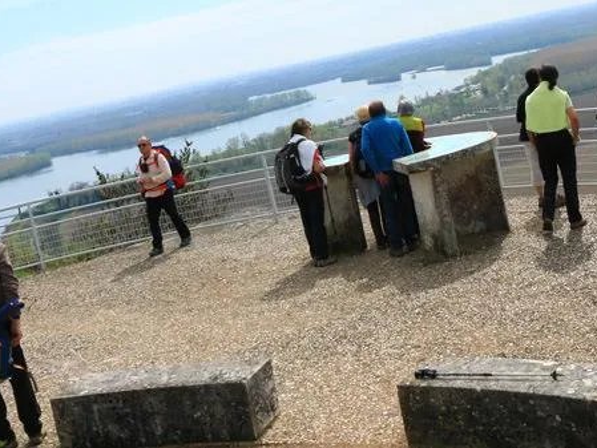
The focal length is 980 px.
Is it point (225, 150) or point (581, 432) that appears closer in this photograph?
point (581, 432)

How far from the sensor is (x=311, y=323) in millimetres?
8271

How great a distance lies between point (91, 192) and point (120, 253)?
4.52 ft

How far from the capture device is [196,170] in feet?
68.3

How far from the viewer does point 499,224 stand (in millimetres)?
10033

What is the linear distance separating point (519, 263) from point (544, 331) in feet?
6.65

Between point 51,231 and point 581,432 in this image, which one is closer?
point 581,432

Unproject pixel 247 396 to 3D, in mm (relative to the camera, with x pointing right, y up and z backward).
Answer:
(-287, -984, -5604)

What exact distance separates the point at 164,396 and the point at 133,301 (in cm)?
537

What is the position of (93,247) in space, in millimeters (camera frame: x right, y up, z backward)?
(-3001, -351, -14570)

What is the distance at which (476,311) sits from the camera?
7580mm

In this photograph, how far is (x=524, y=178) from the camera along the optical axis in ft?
41.6

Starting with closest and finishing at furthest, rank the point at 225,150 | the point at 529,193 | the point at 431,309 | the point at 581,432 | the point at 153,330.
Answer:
the point at 581,432 → the point at 431,309 → the point at 153,330 → the point at 529,193 → the point at 225,150

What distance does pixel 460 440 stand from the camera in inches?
195

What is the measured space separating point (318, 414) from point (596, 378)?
6.46 ft

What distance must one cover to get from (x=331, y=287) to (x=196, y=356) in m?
1.87

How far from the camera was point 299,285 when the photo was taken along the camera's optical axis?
9950 mm

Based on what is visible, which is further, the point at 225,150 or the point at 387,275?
the point at 225,150

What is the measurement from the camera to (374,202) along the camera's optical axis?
1046cm

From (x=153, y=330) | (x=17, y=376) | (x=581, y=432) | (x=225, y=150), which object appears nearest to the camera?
(x=581, y=432)

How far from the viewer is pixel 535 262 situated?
8669 mm

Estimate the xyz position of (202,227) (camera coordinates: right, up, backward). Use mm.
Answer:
(-1448, -61, -14960)

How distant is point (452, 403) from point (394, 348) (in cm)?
211
